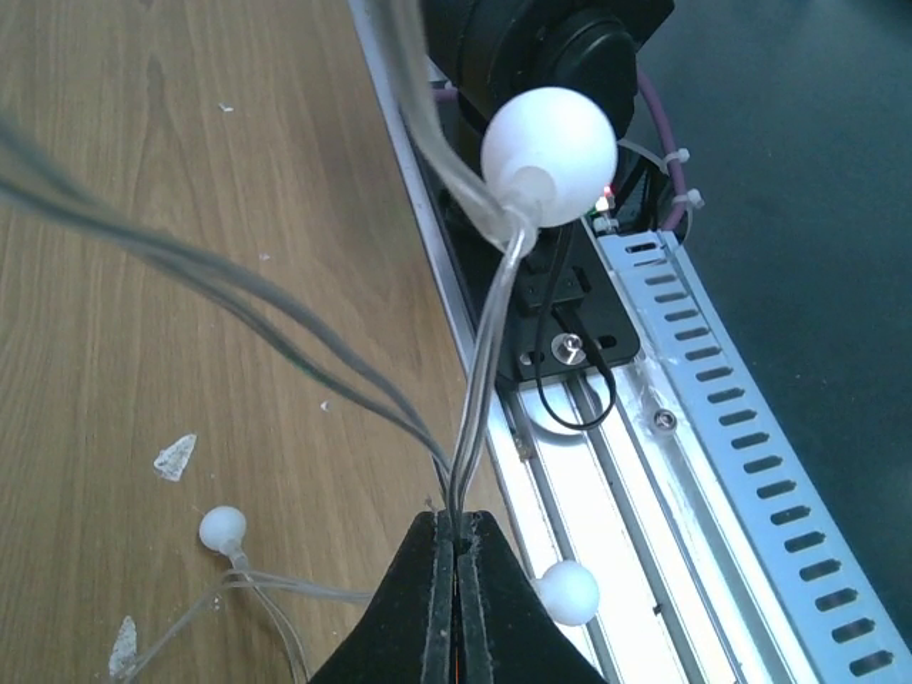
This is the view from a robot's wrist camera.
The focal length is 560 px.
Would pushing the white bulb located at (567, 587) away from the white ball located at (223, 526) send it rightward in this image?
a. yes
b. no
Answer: a
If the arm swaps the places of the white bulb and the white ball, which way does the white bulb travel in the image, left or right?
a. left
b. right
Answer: a
